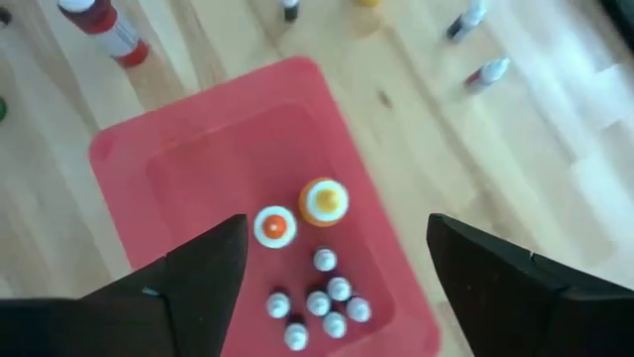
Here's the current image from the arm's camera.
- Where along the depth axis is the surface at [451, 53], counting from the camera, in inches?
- 13.4 in.
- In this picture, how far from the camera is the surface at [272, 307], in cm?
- 27.6 cm.
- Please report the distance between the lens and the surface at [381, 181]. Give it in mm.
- 318 mm.
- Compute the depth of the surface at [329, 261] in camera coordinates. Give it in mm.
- 283 mm.
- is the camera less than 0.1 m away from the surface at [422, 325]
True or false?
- False.
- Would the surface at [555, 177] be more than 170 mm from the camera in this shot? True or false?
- True.
